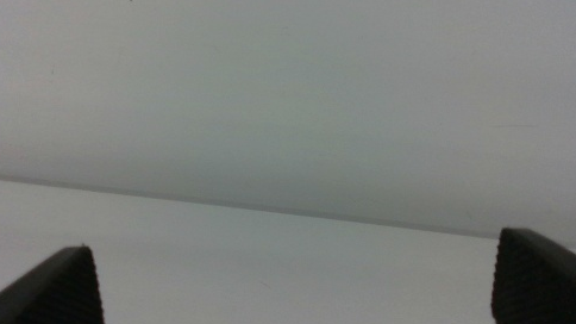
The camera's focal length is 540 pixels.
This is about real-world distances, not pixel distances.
Distance between the spot at (544, 54) and the spot at (439, 172) please
Roughly is fine. Reply in plain English. Approximately 17 cm.
Estimate how far from the lens the spot at (314, 272) is. Roughly is fine. Reply in plain English. It's about 52 cm away.
What distance is the spot at (23, 249) from the camera at? Roughly is fine. Reply in plain English. It's roughly 47 cm from the lens.
Depth reading at the spot at (439, 172)? Roughly is fine. Reply in plain English. The depth is 65 cm.
Can you see whether the spot at (52, 135) or the spot at (14, 310) is farther from the camera? Reply in plain English. My answer is the spot at (52, 135).
Tell me how far into the scene the spot at (392, 87) sits, measured from the camera. Roughly is fine. Reply in plain English. Estimated at 61 cm.
